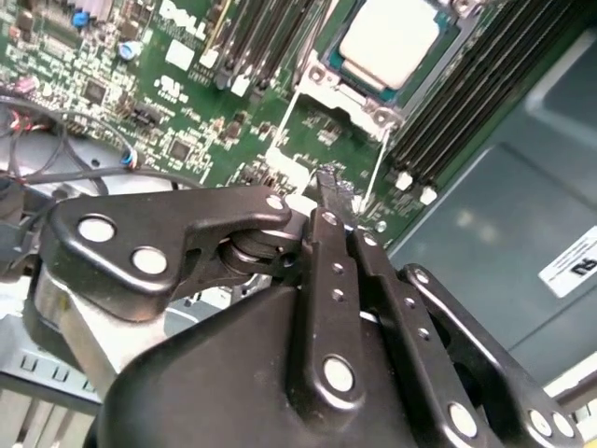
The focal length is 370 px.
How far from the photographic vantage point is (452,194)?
0.798ft

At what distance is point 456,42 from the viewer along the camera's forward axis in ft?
0.673

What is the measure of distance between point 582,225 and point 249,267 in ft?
0.471

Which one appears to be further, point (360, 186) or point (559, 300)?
point (360, 186)

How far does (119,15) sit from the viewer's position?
19.9 cm

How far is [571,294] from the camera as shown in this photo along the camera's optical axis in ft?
0.480

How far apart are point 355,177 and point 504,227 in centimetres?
9.5

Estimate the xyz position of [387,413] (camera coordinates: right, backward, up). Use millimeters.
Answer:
(17, -67, -35)

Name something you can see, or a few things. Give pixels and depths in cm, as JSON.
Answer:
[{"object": "cpu", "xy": [387, 42], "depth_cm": 19.9}]

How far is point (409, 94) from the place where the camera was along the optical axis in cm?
22.0

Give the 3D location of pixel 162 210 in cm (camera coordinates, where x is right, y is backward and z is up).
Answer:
(-3.1, -8.4, 0.3)

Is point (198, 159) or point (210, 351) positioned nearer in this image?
point (210, 351)

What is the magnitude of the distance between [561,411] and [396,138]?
0.177 metres

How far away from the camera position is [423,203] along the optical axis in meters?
0.239

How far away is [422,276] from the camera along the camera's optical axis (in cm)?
11.9

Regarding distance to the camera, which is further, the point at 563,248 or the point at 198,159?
the point at 198,159

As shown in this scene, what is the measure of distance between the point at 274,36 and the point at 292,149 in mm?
67

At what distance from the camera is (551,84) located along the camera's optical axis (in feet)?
0.701
